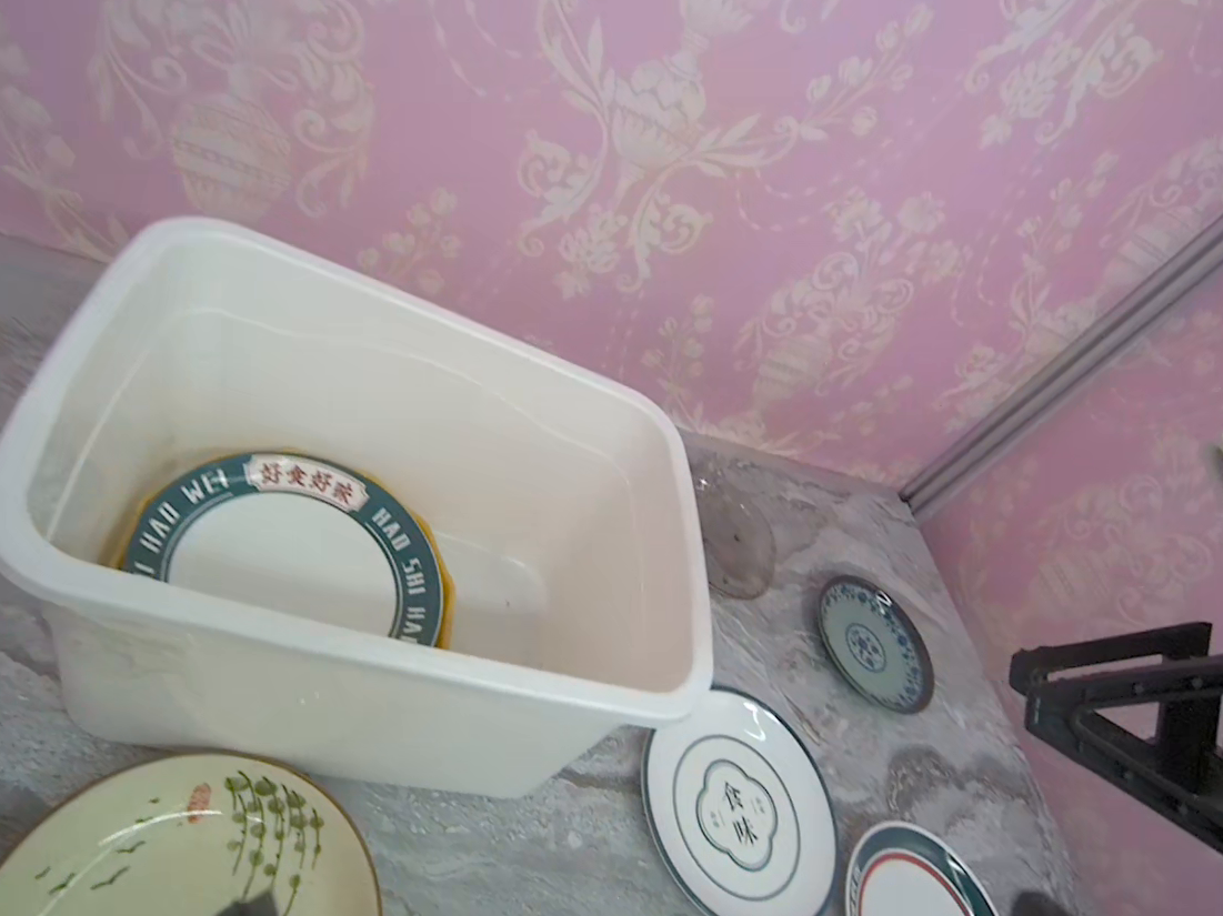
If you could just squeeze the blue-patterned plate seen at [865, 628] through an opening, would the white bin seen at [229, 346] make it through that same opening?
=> no
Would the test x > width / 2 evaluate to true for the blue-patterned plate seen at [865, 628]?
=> yes
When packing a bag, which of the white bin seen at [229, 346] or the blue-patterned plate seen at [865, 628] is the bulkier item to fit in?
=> the white bin
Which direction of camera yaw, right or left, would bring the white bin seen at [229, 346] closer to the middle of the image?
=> left
